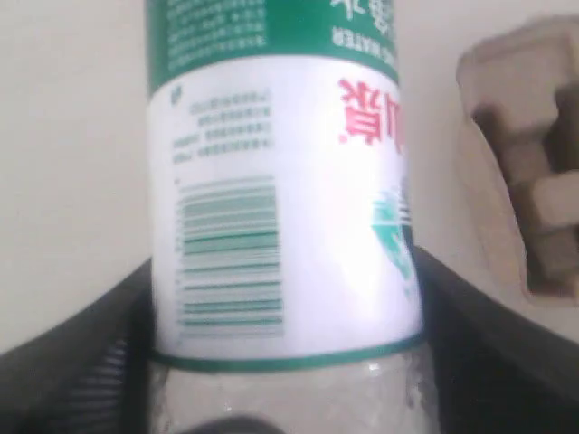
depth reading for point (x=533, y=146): 21.8 cm.
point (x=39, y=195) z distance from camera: 28.0 cm.
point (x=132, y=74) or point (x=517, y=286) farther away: Point (x=132, y=74).
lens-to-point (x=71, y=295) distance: 26.7 cm.
